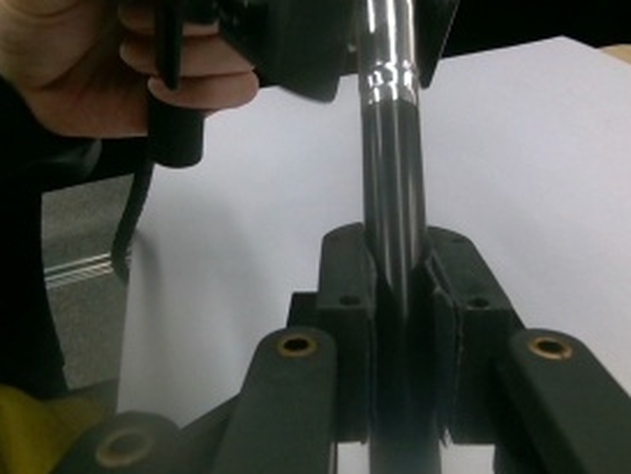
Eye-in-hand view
What's the distance from my viewpoint to the surface at 255,107? 51 cm
please estimate depth for the surface at 169,193 40 cm
Tell me the distance from the camera to the surface at 384,438. 8 cm
i need the depth for the surface at 70,331 120 cm
